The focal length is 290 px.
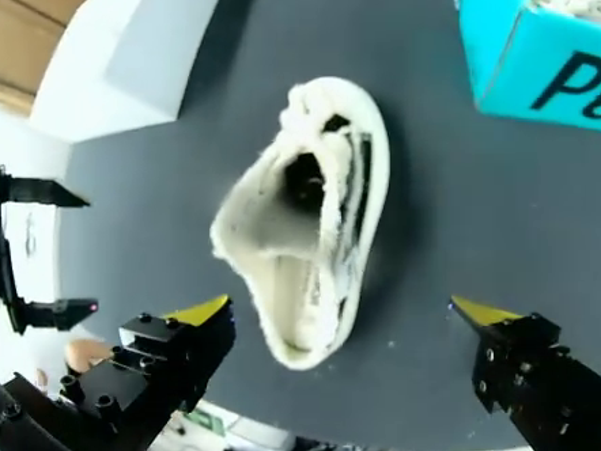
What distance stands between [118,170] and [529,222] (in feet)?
1.826

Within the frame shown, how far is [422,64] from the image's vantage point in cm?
24.6

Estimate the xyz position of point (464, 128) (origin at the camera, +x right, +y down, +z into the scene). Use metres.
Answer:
(0.153, -0.091, 0.230)

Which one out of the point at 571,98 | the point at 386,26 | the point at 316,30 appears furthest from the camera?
the point at 316,30

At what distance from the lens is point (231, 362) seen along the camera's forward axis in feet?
1.009

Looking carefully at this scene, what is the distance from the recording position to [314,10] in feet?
0.973

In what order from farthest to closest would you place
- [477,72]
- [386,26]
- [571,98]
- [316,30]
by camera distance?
[316,30]
[386,26]
[477,72]
[571,98]

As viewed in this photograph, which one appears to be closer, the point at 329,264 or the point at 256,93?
the point at 329,264

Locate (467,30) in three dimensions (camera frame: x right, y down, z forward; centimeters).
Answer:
(16.3, -19.8, 20.6)

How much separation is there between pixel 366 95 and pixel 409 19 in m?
0.139

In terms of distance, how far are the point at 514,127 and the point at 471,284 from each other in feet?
0.526

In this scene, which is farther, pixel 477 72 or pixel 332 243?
pixel 477 72

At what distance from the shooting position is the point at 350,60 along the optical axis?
0.275m

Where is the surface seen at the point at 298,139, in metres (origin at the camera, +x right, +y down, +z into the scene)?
(-0.002, -0.061, 0.200)

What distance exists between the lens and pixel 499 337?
62 mm

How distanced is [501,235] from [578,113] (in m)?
0.149

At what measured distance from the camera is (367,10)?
27.0 centimetres

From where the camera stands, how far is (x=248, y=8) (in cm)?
33.7

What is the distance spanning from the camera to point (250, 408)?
0.299 metres

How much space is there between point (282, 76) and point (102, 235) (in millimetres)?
389

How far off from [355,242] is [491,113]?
0.608 feet

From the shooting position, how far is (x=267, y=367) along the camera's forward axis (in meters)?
0.292
